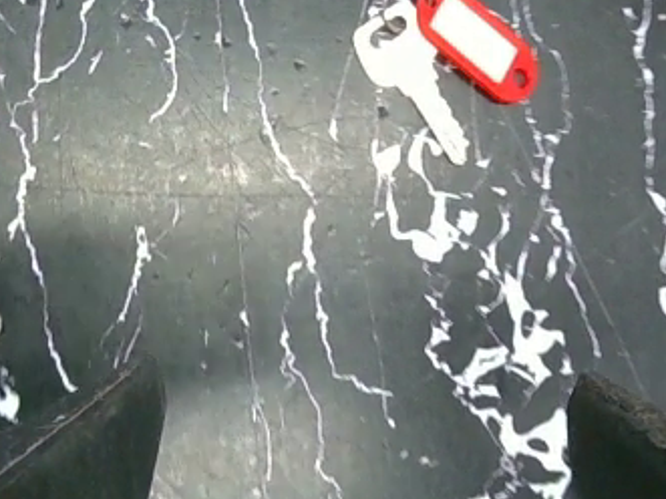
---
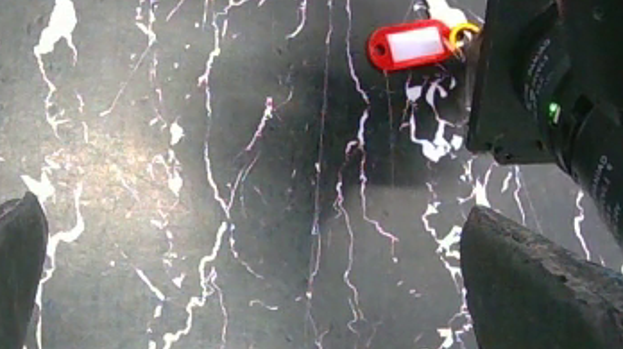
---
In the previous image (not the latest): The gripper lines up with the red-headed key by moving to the right.
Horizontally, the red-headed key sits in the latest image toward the right.
